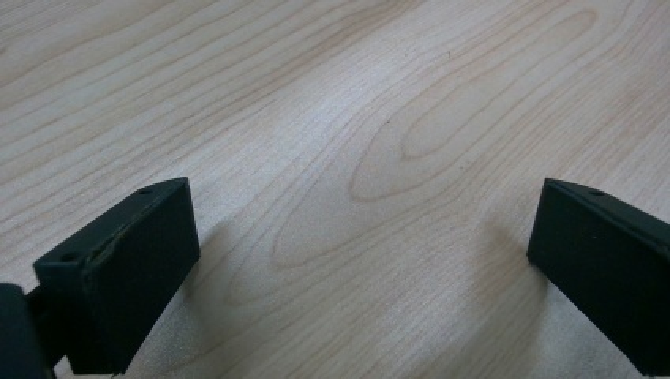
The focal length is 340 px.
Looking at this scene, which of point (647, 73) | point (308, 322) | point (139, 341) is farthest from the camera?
point (647, 73)

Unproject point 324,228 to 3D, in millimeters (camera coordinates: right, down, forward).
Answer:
(-3, 11, 102)

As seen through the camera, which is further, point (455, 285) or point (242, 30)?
point (242, 30)

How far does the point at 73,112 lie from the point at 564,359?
0.170m

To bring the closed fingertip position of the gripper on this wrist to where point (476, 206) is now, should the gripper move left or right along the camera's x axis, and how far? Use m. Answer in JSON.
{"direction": "right", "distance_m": 0.034}

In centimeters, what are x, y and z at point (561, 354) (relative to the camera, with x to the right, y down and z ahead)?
(5.9, 4.3, 8.8)

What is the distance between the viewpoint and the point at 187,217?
83 mm

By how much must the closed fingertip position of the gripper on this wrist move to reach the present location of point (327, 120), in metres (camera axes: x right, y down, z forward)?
(-0.012, -0.031, 0.004)

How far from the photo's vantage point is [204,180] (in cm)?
10.9

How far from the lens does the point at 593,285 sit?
0.211 feet

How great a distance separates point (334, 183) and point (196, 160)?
46mm

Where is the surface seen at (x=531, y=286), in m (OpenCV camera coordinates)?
(0.055, 0.027, 0.095)

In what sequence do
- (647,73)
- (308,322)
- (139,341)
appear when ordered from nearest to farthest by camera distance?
(139,341) → (308,322) → (647,73)

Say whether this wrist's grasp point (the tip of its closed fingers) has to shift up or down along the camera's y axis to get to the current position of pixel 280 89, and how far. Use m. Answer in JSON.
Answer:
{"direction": "up", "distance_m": 0.044}

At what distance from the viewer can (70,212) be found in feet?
0.342

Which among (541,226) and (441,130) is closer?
(541,226)

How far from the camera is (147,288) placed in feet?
0.233

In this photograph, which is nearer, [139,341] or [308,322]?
[139,341]

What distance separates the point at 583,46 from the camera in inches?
5.26

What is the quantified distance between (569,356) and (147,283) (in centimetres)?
10.4

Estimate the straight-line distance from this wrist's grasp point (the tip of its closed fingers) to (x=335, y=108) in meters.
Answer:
0.038

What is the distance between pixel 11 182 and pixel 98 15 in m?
0.077

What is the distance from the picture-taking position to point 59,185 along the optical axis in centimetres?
10.8

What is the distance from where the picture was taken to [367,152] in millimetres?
113

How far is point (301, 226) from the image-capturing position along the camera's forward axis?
0.102 metres

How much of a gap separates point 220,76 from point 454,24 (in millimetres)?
95

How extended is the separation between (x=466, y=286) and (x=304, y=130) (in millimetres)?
70
